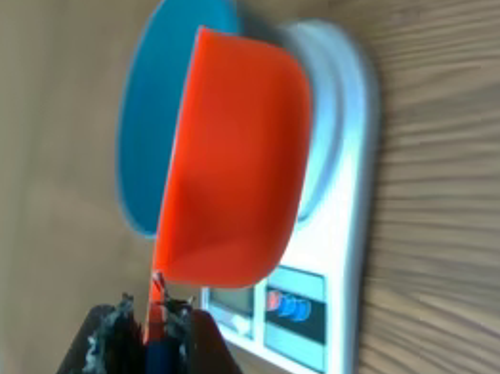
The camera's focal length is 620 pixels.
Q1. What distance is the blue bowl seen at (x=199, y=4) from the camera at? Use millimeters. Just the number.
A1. 419

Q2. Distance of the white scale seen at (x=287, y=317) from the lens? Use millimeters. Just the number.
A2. 377

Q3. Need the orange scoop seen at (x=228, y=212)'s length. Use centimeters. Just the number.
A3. 5.7

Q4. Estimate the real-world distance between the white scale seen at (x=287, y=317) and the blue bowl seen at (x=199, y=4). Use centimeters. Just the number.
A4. 20.9

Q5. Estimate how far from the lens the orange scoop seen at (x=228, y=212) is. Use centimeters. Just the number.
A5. 12.7

